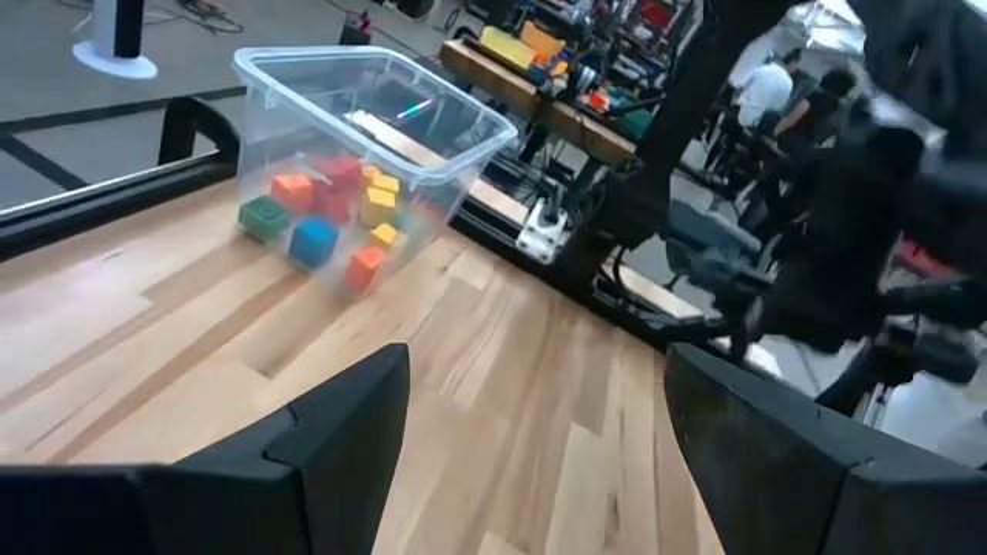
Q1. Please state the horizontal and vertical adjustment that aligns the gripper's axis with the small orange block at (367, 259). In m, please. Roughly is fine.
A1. left by 0.12; down by 0.07

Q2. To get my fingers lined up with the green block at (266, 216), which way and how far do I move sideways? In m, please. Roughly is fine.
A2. left by 0.21

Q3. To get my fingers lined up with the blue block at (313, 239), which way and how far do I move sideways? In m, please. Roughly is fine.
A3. left by 0.17

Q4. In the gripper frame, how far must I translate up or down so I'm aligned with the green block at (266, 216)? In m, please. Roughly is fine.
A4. down by 0.04

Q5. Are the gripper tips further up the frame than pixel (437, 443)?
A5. yes

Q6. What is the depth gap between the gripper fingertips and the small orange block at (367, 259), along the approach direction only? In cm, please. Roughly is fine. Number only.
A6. 31

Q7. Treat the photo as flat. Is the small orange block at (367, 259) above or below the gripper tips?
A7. above

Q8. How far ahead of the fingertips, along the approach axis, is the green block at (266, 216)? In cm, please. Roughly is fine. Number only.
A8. 33

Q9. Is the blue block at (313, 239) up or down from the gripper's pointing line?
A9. down

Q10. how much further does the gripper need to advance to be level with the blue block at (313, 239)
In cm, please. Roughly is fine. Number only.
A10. 32

